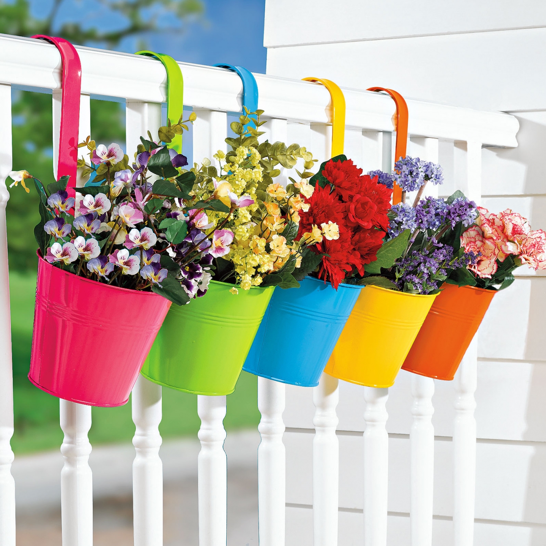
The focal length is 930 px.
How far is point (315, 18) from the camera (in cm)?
171.3
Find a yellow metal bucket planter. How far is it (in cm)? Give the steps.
Pixel: (377, 336)
Opposite edges: (345, 380), (410, 294)
Span in the image = sqrt((410 - 345)^2 + (380 - 294)^2) = 108 px
True span ≈ 14.5 cm
Distance = focal length * true span / span in the image = 930 * 14.5 / 108 = 124.9 cm
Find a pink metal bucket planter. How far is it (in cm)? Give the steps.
Pixel: (90, 337)
Opposite edges: (40, 257), (114, 404)
Span in the image = sqrt((114 - 40)^2 + (404 - 257)^2) = 165 px
True span ≈ 17.8 cm
Distance = focal length * true span / span in the image = 930 * 17.8 / 165 = 100.3 cm
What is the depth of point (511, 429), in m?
1.63
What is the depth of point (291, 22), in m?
1.74
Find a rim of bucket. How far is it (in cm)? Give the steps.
Pixel: (97, 282)
Opposite edges: (38, 258), (168, 301)
Span in the image = sqrt((168 - 38)^2 + (301 - 258)^2) = 137 px
True span ≈ 14.5 cm
Distance = focal length * true span / span in the image = 930 * 14.5 / 137 = 98.4 cm
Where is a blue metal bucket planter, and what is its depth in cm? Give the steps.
Pixel: (307, 329)
Opposite edges: (264, 376), (340, 284)
Span in the image = sqrt((340 - 264)^2 + (376 - 284)^2) = 119 px
True span ≈ 14.8 cm
Distance = focal length * true span / span in the image = 930 * 14.8 / 119 = 115.7 cm
